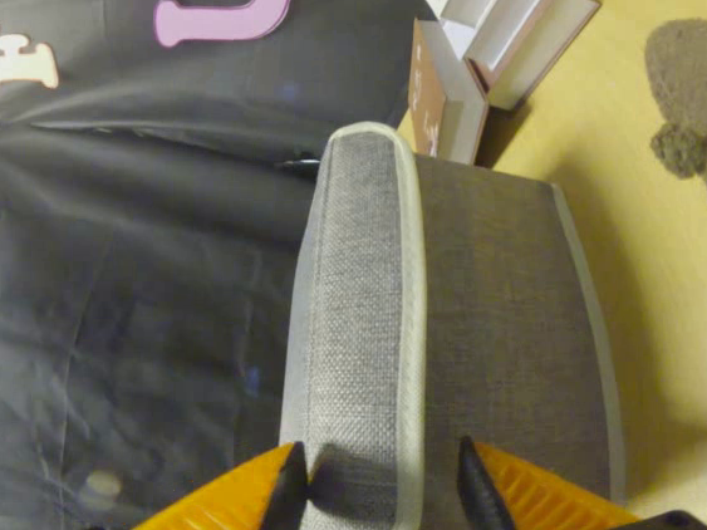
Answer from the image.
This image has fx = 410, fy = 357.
[request] Check whether point column 244, row 354 lies at a greater depth than the box wall at pixel column 511, row 320.
a. Yes
b. No
[reply] a. Yes
[request] Quick check: how far is point column 177, row 11 from the storage box lid at pixel column 362, row 346?
a. 34.4 inches
b. 51.2 inches
c. 76.2 inches
d. 113.4 inches
[reply] a. 34.4 inches
[request] What distance separates point column 406, row 102 from the camera?
a. 53.2 inches
b. 33.7 inches
[reply] b. 33.7 inches
[request] Let me know the depth of the storage box lid at pixel column 362, row 346.
a. 6.0 inches
b. 3.3 inches
c. 1.0 inches
d. 1.8 inches
[reply] a. 6.0 inches
[request] Say whether the table at pixel column 701, row 346 is located less than 3 inches from the camera that shot this.
a. No
b. Yes
[reply] a. No
[request] What is the distance between the camera and point column 161, row 273?
a. 19.9 inches
b. 33.3 inches
c. 55.8 inches
[reply] b. 33.3 inches
